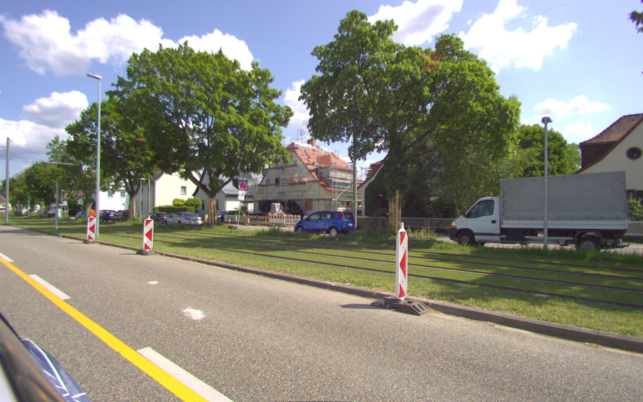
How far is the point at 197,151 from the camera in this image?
28.8m

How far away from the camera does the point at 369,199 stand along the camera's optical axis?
109 feet

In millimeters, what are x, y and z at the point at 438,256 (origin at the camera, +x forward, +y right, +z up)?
(10951, 4003, -1816)

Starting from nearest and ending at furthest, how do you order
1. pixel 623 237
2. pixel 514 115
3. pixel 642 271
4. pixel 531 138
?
pixel 642 271 < pixel 623 237 < pixel 514 115 < pixel 531 138

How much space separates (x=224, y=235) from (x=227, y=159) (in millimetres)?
8359

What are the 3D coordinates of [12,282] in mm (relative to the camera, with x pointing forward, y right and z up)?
(6664, -6068, -1596)

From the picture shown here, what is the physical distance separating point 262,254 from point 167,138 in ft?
64.0

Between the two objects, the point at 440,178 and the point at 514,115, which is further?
the point at 440,178

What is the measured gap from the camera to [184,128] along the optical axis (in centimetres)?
3075

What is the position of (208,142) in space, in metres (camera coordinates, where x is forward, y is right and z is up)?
(27.15, -8.79, 4.56)

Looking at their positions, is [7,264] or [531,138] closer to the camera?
[7,264]

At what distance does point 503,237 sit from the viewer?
13156mm

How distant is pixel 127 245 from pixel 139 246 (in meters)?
0.71

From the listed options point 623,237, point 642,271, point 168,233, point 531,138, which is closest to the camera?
point 642,271

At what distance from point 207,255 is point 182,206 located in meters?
43.6

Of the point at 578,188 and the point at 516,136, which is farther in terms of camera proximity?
the point at 516,136

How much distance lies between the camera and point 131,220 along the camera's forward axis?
38.3m

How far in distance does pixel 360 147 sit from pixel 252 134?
28.5 ft

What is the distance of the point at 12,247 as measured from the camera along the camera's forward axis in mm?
13675

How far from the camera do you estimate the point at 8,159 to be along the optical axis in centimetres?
4025

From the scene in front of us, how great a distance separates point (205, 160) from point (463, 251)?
19.4 metres

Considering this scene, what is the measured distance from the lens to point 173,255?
429 inches

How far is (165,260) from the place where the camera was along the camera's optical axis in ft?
36.3
